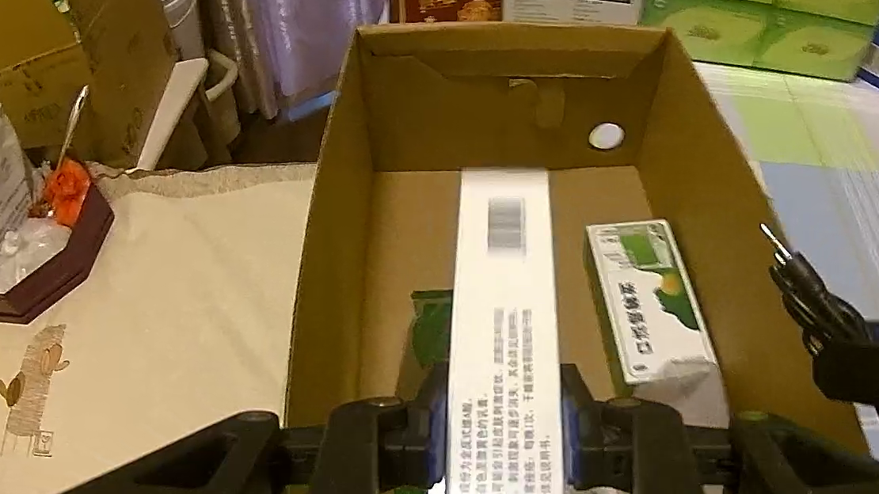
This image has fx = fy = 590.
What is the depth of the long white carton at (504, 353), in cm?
13.1
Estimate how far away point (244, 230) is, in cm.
76.1
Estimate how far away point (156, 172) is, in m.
0.836
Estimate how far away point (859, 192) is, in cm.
46.7
